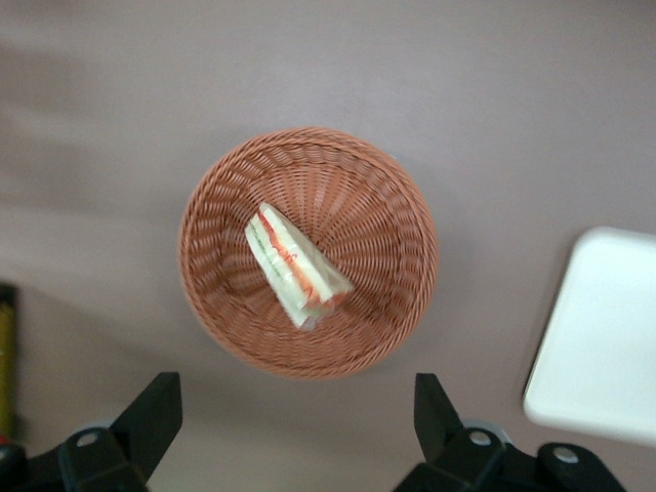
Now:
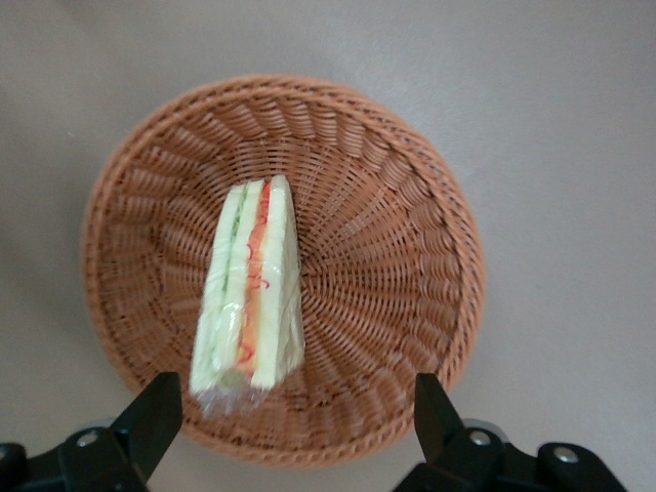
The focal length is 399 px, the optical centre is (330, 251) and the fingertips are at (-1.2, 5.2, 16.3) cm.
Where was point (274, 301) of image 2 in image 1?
[304, 259]
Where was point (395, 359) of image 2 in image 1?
[399, 276]
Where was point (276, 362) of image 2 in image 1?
[326, 285]
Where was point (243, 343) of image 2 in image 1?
[305, 288]
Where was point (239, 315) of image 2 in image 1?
[292, 277]
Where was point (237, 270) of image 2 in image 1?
[276, 261]
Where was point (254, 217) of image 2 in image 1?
[266, 232]
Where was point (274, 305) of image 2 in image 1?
[305, 261]
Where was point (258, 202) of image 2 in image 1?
[262, 224]
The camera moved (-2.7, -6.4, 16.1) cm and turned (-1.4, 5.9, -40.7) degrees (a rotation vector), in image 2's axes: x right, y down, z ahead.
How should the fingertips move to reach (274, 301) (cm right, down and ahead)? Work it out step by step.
Match in image 1: (304, 259)
Lens distortion: small
Corrected for the turn = (304, 259) rotated by (1.4, -5.9, 40.7) degrees = (270, 217)
Shift in y = 217 - 301 = -84 px
Pixels from centre = 217 - 251 = -34 px
Depth = (focal length × move down - pixels from centre × move ahead) / shift = (399 × (-6.4) - (-34) × 16.1) / (-84) = (-2553.6 - (-547.4)) / (-84) = -2006.2 / (-84) = 23.9 cm
Right of the camera = (x - centre x) × depth / focal length = (274 - 330) × 23.9 / 399 = -3.4 cm
Down from the camera = (y - centre y) × depth / focal length = (301 - 251) × 23.9 / 399 = 3.0 cm
Offset = (right, down, depth) - fingertips = (-3.4, 3.0, 23.9) - (-1.2, 5.2, 16.3) = (-2.2, -2.2, 7.6) cm
Between the fingers? no
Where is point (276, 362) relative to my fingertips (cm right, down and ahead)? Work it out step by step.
Match in image 1: (326, 285)
Lens distortion: small
Corrected for the turn = (326, 285) rotated by (1.4, -5.9, 40.7) degrees = (270, 251)
Shift in y = 251 - 362 = -111 px
Pixels from centre = 251 - 251 = 0 px
Depth = (focal length × move down - pixels from centre × move ahead) / shift = (399 × (-6.4) - 0 × 16.1) / (-111) = (-2553.6 - 0) / (-111) = -2553.6 / (-111) = 23.0 cm
Right of the camera = (x - centre x) × depth / focal length = (276 - 330) × 23.0 / 399 = -3.1 cm
Down from the camera = (y - centre y) × depth / focal length = (362 - 251) × 23.0 / 399 = 6.4 cm
Offset = (right, down, depth) - fingertips = (-3.1, 6.4, 23.0) - (-1.2, 5.2, 16.3) = (-1.9, 1.2, 6.7) cm
Between the fingers? no
